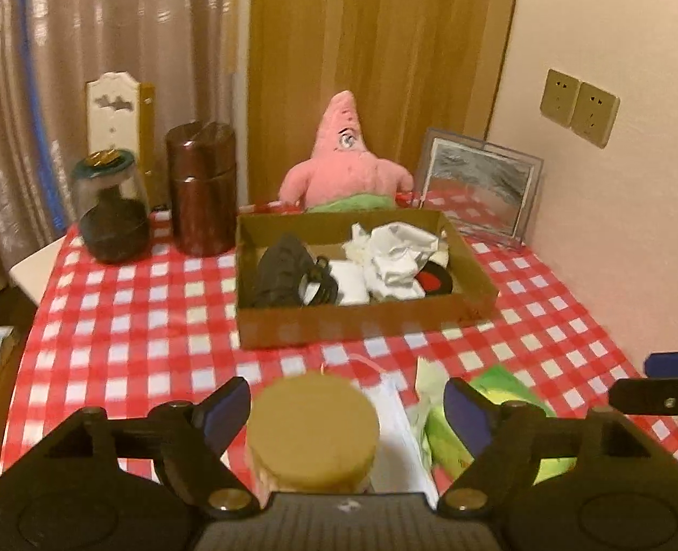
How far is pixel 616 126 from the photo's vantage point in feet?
1.554

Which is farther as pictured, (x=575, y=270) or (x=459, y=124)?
(x=459, y=124)

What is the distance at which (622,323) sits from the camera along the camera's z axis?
1.668 ft

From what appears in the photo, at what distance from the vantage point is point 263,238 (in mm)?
624

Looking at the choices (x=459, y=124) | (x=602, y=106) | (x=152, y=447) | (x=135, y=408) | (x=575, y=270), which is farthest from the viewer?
(x=459, y=124)

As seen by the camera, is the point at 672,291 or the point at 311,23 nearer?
the point at 672,291

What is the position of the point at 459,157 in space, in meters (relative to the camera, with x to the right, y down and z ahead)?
(0.211, -0.210, 0.669)

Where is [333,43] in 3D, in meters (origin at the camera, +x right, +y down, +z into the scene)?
(-0.011, -0.395, 0.602)

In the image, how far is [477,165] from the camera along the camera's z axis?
0.663 meters

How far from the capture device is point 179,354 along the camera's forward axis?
1.497ft

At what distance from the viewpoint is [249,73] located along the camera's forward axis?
59.8cm

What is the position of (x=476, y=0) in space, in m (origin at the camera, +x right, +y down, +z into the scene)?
(0.254, -0.521, 0.594)

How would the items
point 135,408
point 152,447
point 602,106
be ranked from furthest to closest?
point 602,106 > point 135,408 > point 152,447

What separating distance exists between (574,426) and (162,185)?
3.973ft

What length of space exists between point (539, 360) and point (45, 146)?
1725 millimetres

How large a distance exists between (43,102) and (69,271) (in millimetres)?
1088

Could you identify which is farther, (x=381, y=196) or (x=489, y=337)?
(x=381, y=196)

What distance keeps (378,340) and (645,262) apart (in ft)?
1.345

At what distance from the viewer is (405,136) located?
29.59 inches

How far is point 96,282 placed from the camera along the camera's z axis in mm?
536

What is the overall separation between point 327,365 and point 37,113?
151.0 centimetres

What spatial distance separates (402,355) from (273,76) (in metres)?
0.491

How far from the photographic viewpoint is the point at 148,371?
0.428m
